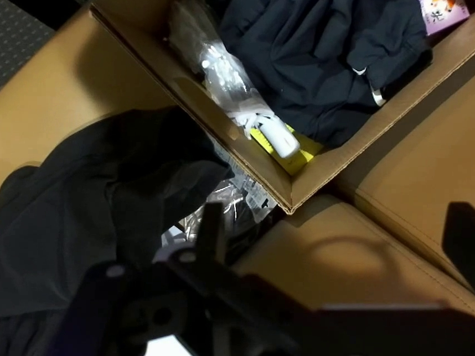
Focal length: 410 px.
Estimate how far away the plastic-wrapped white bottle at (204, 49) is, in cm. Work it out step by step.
Real span ≈ 19.3 cm
Opposite edges: (173, 3), (260, 131)
Span in pixels = √((260 − 173)² + (131 − 3)²) = 155 px
Depth = focal length × real span / span in pixels = 410 × 19.3 / 155 = 51.1 cm
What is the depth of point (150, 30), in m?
0.536
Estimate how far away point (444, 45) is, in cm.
48.8
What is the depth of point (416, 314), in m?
0.096
